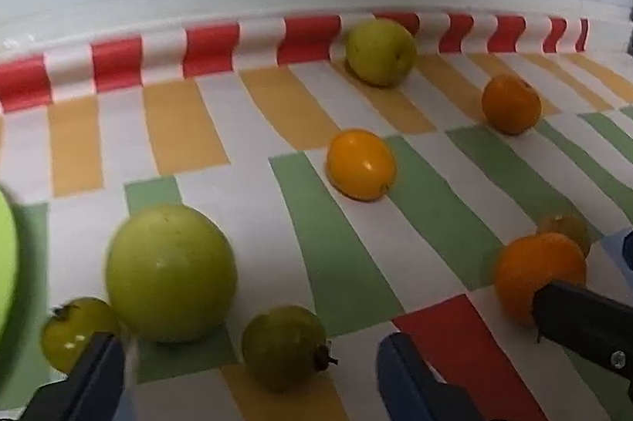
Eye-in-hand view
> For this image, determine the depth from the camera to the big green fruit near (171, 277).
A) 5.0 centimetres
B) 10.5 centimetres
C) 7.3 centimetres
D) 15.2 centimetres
D
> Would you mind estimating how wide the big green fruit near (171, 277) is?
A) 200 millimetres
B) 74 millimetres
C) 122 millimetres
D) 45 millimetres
D
